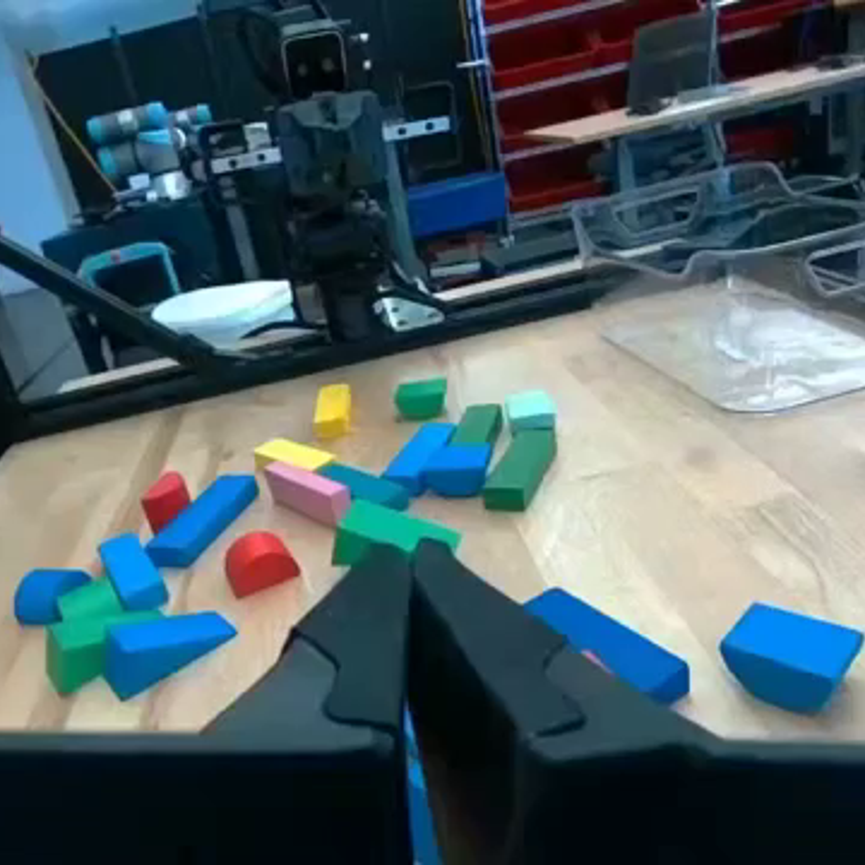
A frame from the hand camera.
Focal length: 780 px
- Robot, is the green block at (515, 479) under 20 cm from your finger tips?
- no
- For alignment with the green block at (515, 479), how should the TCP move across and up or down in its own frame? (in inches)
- 3.6 in right, 4.8 in down
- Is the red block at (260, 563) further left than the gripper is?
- yes
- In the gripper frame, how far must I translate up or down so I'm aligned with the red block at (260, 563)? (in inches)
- 6.1 in down
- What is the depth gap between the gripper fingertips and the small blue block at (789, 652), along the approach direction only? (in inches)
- ~5.4 in
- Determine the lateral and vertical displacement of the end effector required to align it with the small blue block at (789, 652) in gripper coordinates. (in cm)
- 15.1 cm right, 11.2 cm down
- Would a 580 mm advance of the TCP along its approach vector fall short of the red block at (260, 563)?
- no
